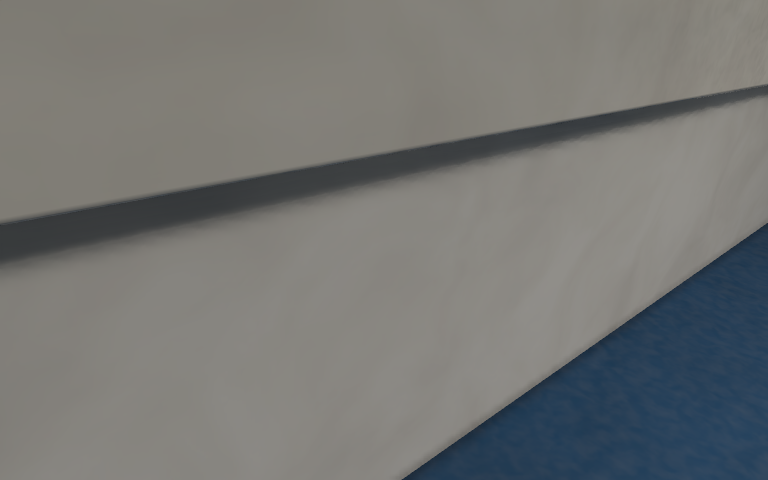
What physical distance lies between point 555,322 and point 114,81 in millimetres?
1433

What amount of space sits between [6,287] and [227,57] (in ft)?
1.067

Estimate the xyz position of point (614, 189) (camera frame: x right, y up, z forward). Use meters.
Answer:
(0.622, 0.136, 1.642)

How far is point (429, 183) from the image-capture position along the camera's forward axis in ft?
3.451

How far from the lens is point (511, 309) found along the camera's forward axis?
58.06 inches

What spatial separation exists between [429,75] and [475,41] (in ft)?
0.315

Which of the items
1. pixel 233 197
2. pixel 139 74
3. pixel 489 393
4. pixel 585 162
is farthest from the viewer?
pixel 489 393

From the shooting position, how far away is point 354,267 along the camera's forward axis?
99.6 cm

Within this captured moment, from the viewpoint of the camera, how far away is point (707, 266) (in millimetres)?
2713

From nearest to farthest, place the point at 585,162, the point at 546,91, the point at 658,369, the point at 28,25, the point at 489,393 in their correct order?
the point at 28,25 < the point at 546,91 < the point at 585,162 < the point at 489,393 < the point at 658,369

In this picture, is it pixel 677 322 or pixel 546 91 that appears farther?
pixel 677 322

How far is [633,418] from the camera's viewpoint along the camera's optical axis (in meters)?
1.702

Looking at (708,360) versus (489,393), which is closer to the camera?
(489,393)

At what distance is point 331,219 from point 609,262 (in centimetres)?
119.2

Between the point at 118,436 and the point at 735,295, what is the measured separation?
2454 millimetres

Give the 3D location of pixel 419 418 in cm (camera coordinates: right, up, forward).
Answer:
(7.9, -39.8, 135.5)

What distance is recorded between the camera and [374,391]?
1.182m

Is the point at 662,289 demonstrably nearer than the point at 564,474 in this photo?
No

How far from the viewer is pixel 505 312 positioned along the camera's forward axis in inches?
57.38

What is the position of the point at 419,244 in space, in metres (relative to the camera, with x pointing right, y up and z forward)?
(0.064, -0.008, 1.100)

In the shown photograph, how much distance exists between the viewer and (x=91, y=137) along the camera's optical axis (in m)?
0.523

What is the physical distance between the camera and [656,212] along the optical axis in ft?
6.428

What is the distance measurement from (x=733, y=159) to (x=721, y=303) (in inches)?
22.26
